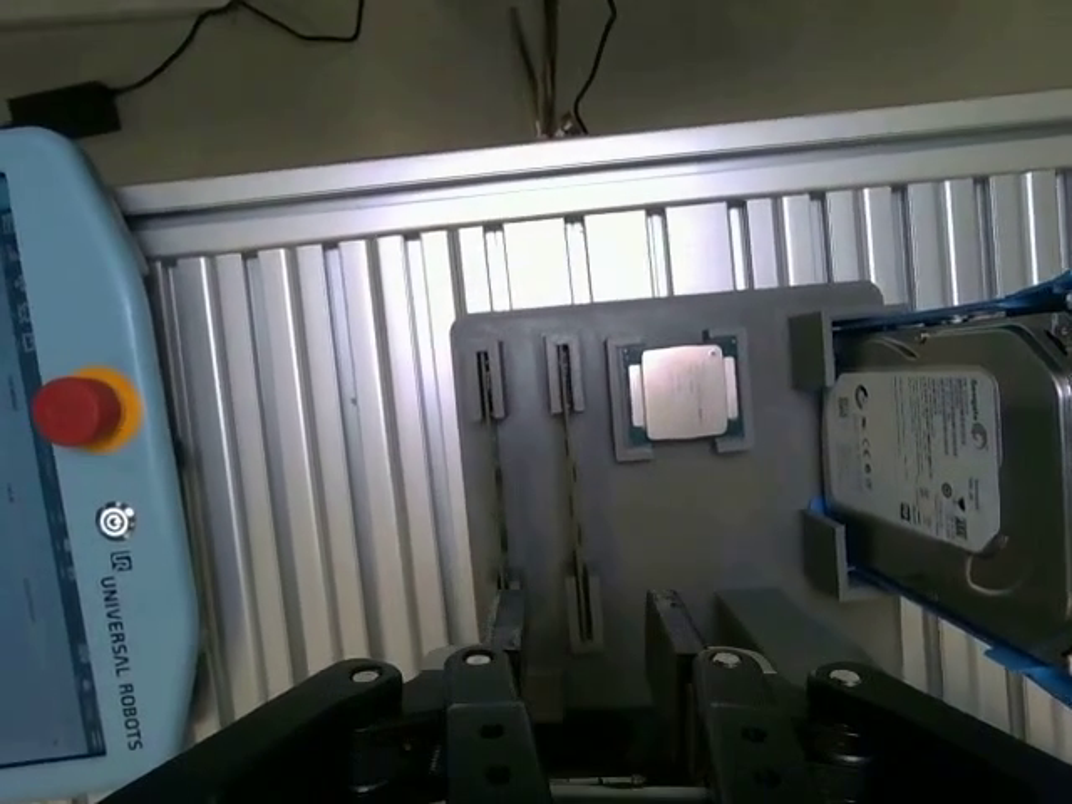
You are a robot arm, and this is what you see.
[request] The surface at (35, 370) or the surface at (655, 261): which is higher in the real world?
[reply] The surface at (35, 370).
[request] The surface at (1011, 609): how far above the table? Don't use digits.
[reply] Thirteen centimetres.
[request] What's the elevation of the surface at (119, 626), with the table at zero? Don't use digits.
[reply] Four centimetres.
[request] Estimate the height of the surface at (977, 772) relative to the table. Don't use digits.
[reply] Twenty-four centimetres.
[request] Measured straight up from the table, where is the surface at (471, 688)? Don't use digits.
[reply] Twenty-three centimetres.
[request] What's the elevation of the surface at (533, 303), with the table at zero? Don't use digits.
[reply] Zero centimetres.
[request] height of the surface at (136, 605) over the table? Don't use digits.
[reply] Four centimetres.
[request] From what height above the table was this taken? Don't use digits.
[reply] Thirty-two centimetres.
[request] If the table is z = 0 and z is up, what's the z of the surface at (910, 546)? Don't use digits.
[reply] Eight centimetres.
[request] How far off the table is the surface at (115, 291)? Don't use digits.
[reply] Four centimetres.
